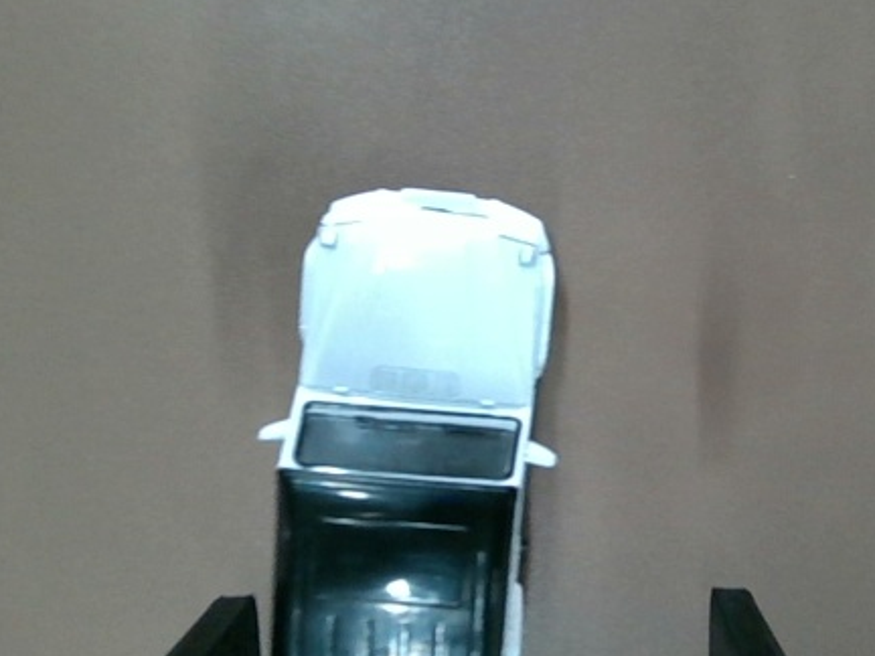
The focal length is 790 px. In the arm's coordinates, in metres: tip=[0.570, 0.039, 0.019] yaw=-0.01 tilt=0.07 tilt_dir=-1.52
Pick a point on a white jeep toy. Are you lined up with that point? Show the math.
White jeep toy: at (414, 513)
Spot straight below the gripper: (487, 613)
Error right in the picture ≈ -0.009 m
Error up in the picture ≈ 0.034 m
Picture right, in the arm's axes = (cos(yaw), sin(yaw)) = (cos(-0.01), sin(-0.01)) = (1.000, -0.010)
Picture up, in the arm's axes = (-sin(yaw), cos(yaw)) = (0.010, 1.000)
Move = error right * picture right + error up * picture up = -0.009 * (1.000, -0.010) + 0.034 * (0.010, 1.000) = (-0.009, 0.034) m
New position = tip + move = (0.570, 0.039) + (-0.009, 0.034) = (0.561, 0.073) m
Distance to move = sqrt((-0.009)^2 + 0.034^2) = 0.035 m
Lined up (within 0.02 m)? 0.035 >= 0.02, so no
